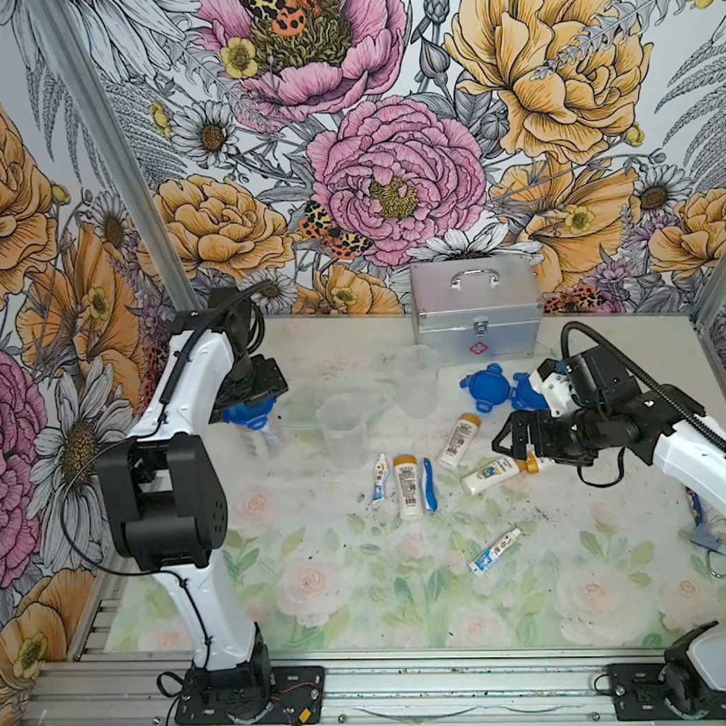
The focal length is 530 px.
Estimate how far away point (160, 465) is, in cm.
52.8
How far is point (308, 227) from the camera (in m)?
1.09
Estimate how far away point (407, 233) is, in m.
1.11
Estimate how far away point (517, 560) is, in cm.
88.2
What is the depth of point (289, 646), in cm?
80.0
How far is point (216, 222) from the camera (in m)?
1.08
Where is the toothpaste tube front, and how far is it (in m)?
(483, 559), 0.871 m
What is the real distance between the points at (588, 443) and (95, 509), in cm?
81.5
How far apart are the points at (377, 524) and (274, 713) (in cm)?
30.2
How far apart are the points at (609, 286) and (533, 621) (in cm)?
74.3
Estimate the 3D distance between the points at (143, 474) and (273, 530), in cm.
42.1
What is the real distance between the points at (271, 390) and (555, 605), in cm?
55.7
